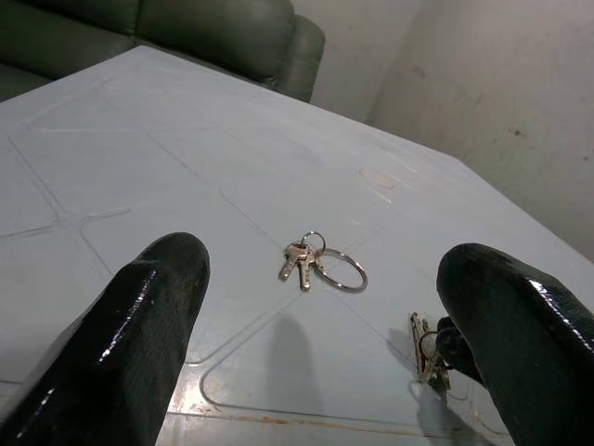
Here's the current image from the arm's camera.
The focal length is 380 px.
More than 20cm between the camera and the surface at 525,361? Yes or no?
No
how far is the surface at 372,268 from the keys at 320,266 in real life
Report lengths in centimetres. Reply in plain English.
They're about 5.2cm apart.
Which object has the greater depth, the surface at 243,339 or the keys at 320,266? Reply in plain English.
That's the keys at 320,266.
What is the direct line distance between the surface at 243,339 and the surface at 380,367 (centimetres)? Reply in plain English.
7.4cm or so.
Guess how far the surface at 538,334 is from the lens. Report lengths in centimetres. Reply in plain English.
Roughly 6.6cm from the viewpoint.
